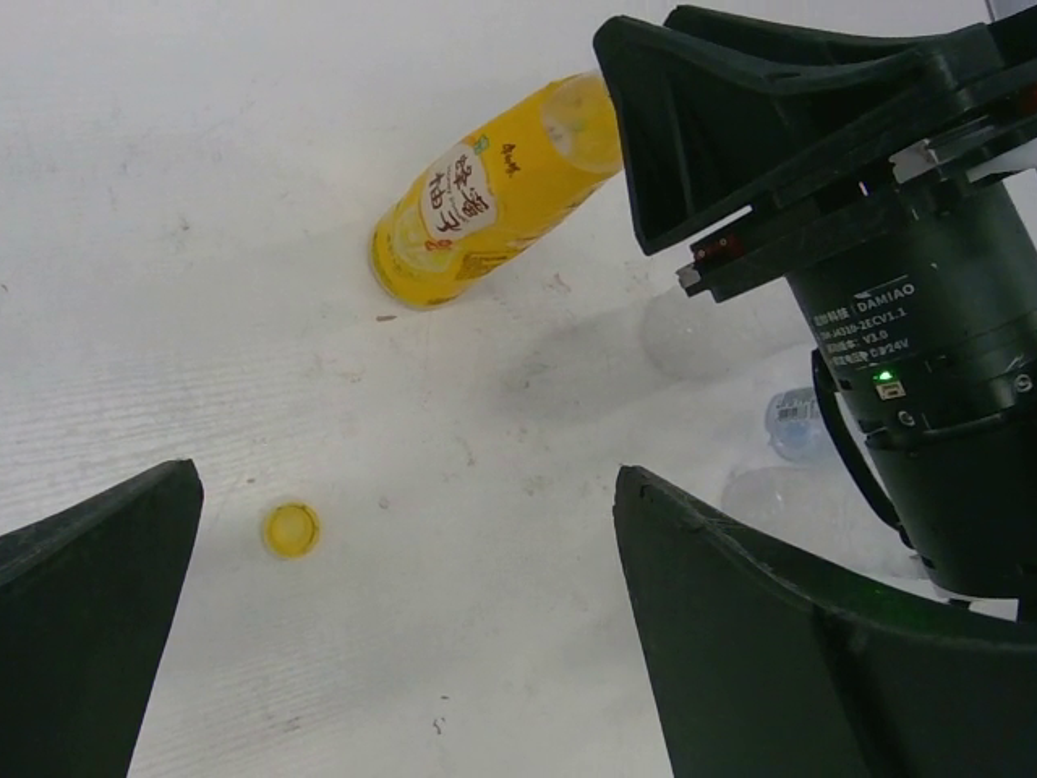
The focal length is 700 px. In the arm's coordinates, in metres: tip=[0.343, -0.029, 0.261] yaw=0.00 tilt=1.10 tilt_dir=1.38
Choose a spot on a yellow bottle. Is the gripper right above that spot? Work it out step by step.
Yellow bottle: pixel (506, 185)
Spot straight below the gripper: (254, 506)
Error right in the picture ≈ 0.074 m
Error up in the picture ≈ 0.128 m
Picture right, in the arm's axes = (cos(yaw), sin(yaw)) = (cos(0.00), sin(0.00)) = (1.000, 0.000)
Picture up, in the arm's axes = (-sin(yaw), cos(yaw)) = (0.000, 1.000)
Move = error right * picture right + error up * picture up = 0.074 * (1.000, 0.000) + 0.128 * (0.000, 1.000) = (0.074, 0.128) m
New position = tip + move = (0.343, -0.029) + (0.074, 0.128) = (0.417, 0.099) m
Distance to move = sqrt(0.074^2 + 0.128^2) = 0.148 m
Lined up (within 0.02 m)? 0.148 >= 0.02, so no
